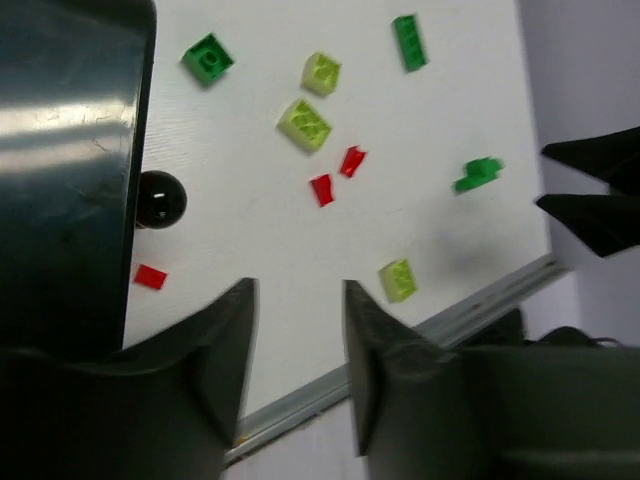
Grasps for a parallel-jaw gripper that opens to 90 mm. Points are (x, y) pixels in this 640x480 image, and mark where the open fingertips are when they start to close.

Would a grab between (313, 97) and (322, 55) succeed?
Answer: Yes

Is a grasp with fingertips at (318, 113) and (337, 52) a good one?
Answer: Yes

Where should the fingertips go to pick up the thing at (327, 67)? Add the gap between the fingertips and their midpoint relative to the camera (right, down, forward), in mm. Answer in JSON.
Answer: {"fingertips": [[296, 64], [337, 87]], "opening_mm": 55, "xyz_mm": [6, -183, 428]}

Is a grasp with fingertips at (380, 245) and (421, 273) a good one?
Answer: No

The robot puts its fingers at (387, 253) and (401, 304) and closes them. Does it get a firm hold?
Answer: Yes

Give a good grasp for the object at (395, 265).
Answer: [[370, 289], [413, 261]]

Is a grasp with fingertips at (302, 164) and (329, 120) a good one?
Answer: Yes

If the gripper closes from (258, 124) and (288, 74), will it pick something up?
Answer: No

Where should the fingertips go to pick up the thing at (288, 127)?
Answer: [[264, 121], [334, 130]]

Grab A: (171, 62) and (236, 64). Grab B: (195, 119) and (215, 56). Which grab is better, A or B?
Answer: A

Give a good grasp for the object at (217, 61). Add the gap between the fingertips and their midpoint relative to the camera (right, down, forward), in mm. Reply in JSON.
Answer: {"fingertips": [[177, 84], [232, 46]], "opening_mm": 70, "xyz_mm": [-99, -166, 363]}

